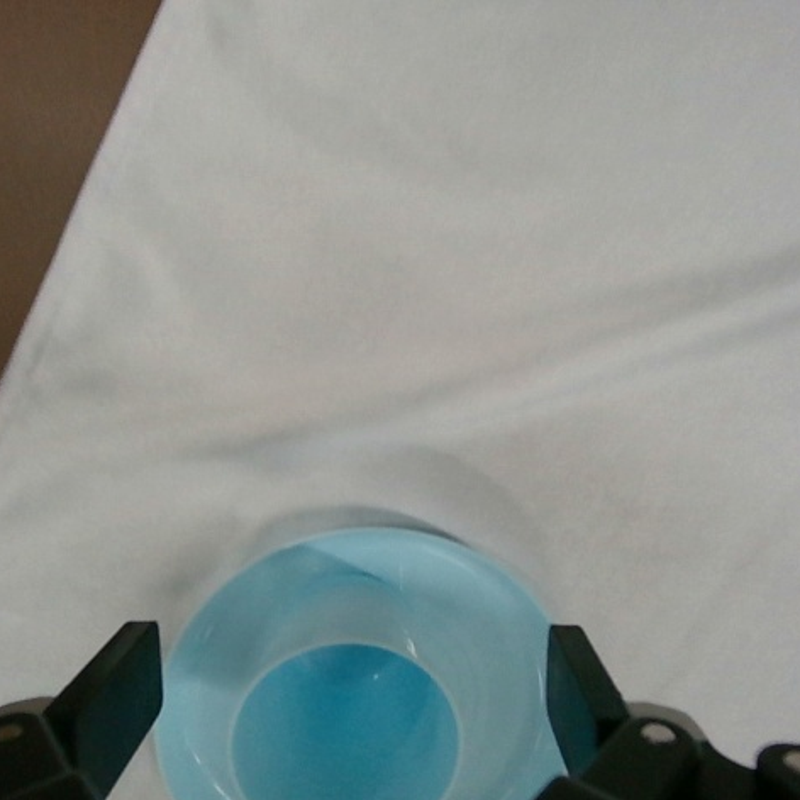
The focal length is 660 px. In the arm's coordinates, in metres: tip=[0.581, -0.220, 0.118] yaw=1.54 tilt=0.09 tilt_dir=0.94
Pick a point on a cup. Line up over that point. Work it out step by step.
Cup: at (355, 675)
Where the gripper would land: (351, 518)
Offset right in the picture ~ -0.001 m
Offset up in the picture ~ -0.069 m
Picture right, in the arm's axes = (cos(yaw), sin(yaw)) = (cos(1.54), sin(1.54)) = (0.031, 1.000)
Picture up, in the arm's axes = (-sin(yaw), cos(yaw)) = (-1.000, 0.031)
Move = offset right * picture right + offset up * picture up = -0.001 * (0.031, 1.000) + (-0.069) * (-1.000, 0.031) = (0.069, -0.003) m
Goal = tip + move = (0.581, -0.220) + (0.069, -0.003) = (0.650, -0.223) m
Length of the move = sqrt(0.069**2 + (-0.003)**2) = 0.069 m
Lined up before the move (within 0.02 m)? 0.069 >= 0.02, so no
